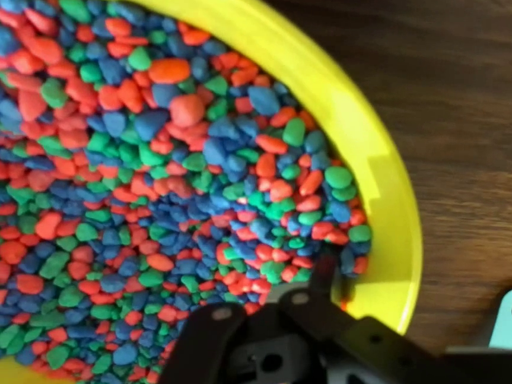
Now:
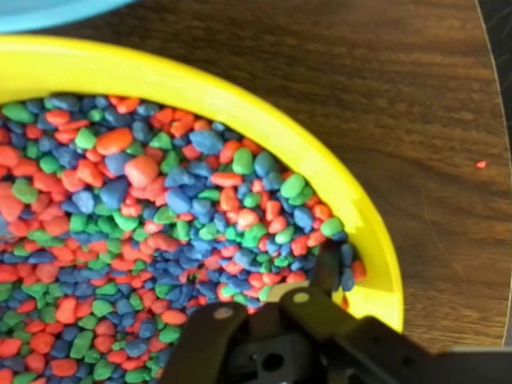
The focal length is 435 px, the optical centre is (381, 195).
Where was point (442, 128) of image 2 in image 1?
out of view
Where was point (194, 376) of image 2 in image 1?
on the gripper
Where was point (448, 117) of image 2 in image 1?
out of view
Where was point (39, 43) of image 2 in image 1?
out of view
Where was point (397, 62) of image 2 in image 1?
out of view
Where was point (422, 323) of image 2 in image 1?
out of view
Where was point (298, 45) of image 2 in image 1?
out of view
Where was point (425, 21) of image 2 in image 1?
out of view
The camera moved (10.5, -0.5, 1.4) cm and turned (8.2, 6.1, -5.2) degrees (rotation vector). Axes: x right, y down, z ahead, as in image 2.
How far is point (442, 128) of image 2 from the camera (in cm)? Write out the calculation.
Match in image 1: out of view, so can't triangulate
Depth by eye ~ 19.5 cm
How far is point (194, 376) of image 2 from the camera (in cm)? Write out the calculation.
Match in image 1: it moves with the camera, so can't triangulate
Depth by eye ~ 8.7 cm
